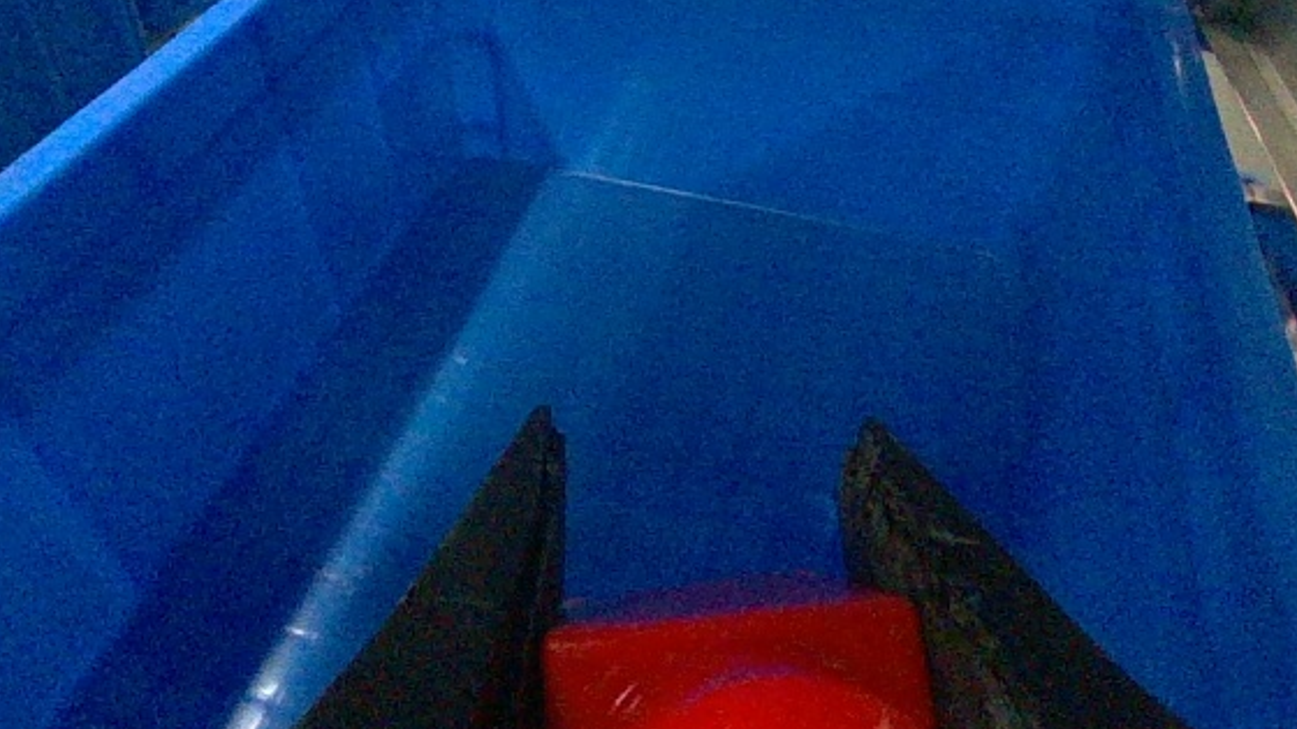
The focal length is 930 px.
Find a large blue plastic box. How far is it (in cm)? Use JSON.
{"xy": [68, 230], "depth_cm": 25.9}
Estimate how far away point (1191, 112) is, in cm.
28.6
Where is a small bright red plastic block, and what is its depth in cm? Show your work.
Location: (730, 683)
Opposite edges: (545, 678), (927, 678)
Size in the image = 927 - 545 = 382 px
Real size ≈ 3.1 cm
Distance from the camera = focal length · real size / size in the image = 930 · 3.1 / 382 = 7.5 cm
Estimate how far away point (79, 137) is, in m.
0.27
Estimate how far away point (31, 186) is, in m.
0.25
